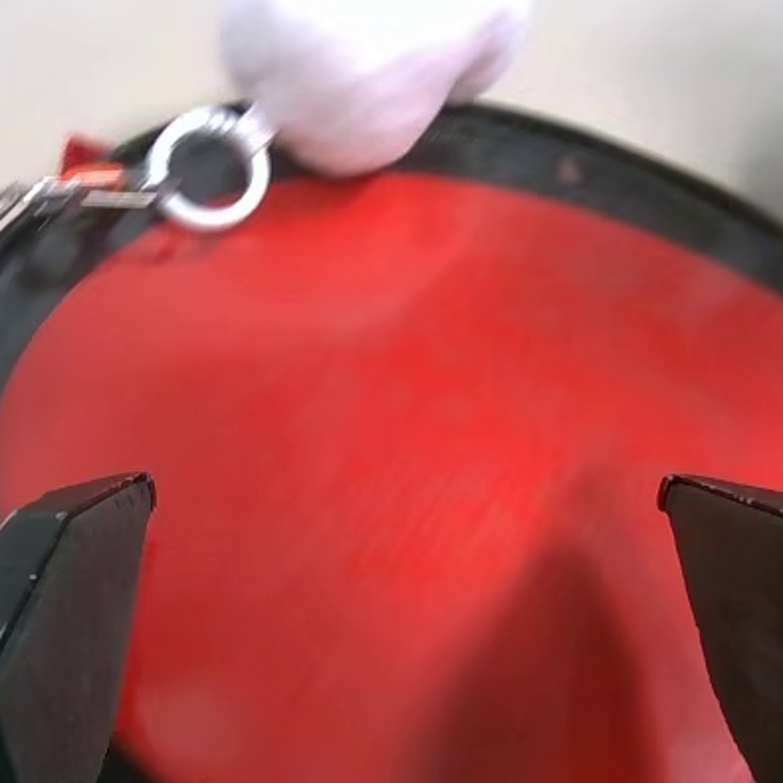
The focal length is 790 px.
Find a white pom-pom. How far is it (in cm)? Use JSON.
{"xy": [349, 52], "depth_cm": 14.6}
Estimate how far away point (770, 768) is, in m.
0.078
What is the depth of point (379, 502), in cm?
12.0
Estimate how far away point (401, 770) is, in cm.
9.7
